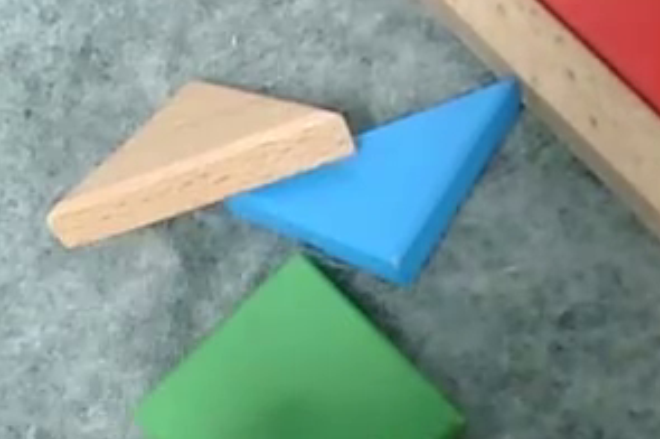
> Range to the green square? Use centimeters. Reply in plain English.
About 13.7 centimeters from the camera.
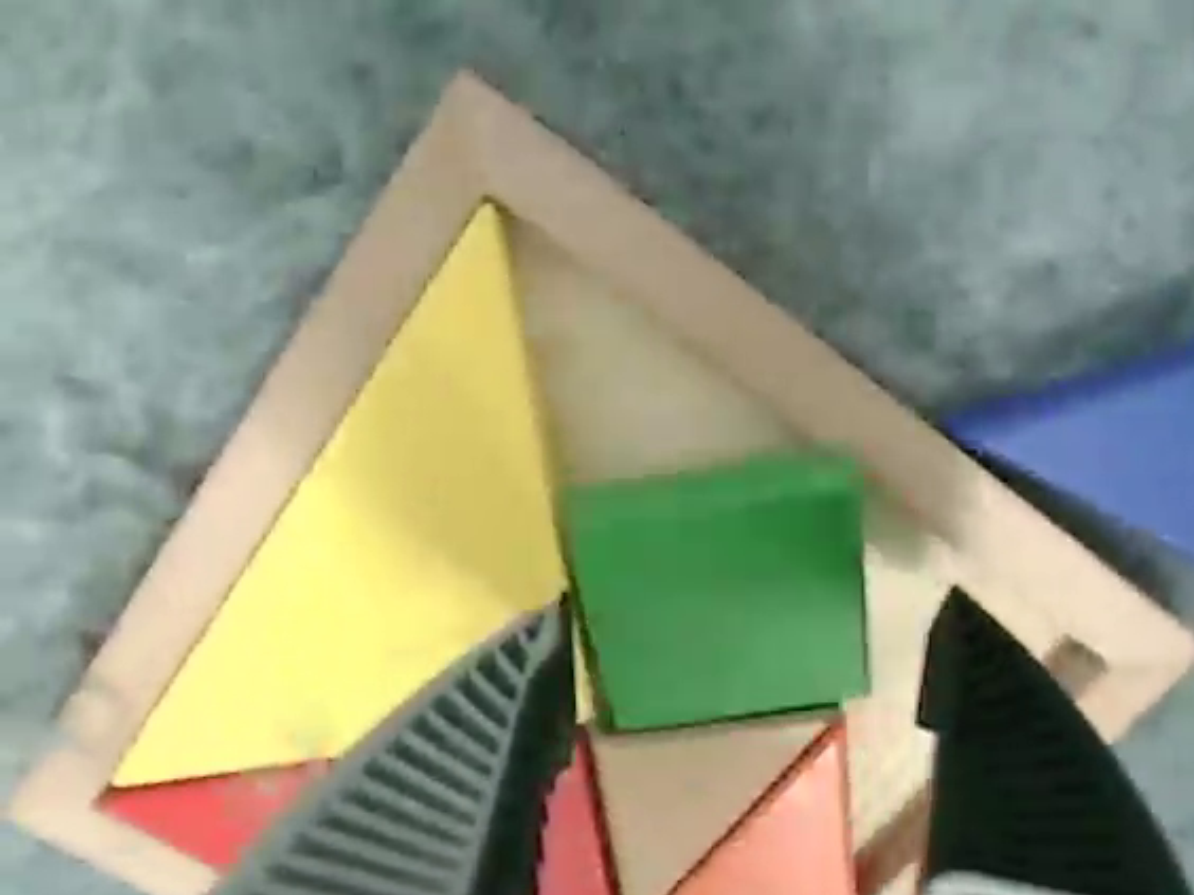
> Range to the tray? Use centimeters. Reply in plain English.
About 10.3 centimeters from the camera.
